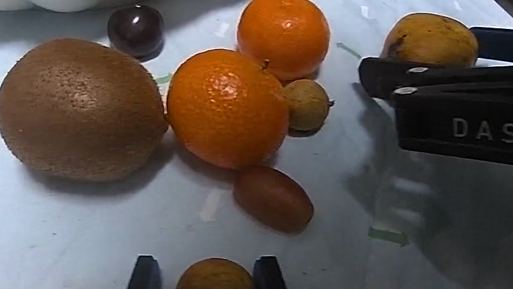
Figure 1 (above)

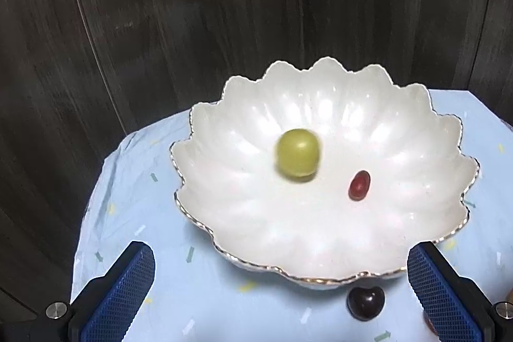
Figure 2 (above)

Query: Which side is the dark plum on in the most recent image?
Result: Right
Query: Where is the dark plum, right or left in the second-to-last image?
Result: Left
